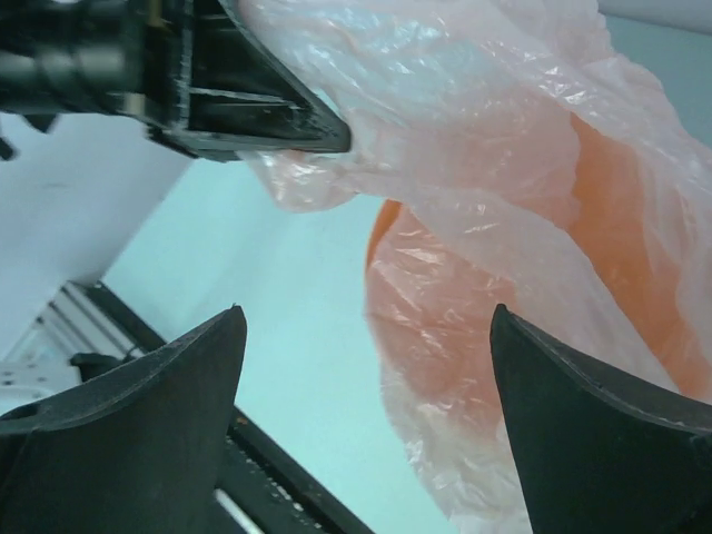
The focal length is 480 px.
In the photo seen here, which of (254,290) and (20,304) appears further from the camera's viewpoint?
(20,304)

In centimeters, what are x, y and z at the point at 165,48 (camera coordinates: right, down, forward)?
(-9.2, -10.5, 23.3)

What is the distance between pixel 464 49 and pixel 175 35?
0.452 ft

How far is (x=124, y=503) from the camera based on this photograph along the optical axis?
77 mm

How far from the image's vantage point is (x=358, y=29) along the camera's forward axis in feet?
0.747

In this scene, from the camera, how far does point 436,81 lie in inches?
9.11

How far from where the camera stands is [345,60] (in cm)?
23.2

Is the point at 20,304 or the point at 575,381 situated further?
the point at 20,304

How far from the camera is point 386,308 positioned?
0.297 metres

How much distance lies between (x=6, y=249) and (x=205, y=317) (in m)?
0.315

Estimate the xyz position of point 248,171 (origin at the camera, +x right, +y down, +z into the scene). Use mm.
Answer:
(-165, -146, 745)

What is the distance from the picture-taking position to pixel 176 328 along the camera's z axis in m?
0.676

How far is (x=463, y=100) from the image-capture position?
236 millimetres

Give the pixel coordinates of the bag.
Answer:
(518, 167)

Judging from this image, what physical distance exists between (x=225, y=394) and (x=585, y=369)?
8.9 centimetres

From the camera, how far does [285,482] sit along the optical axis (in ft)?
1.773

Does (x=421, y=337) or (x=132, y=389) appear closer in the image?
(x=132, y=389)

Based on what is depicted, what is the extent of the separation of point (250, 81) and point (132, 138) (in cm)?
62.0
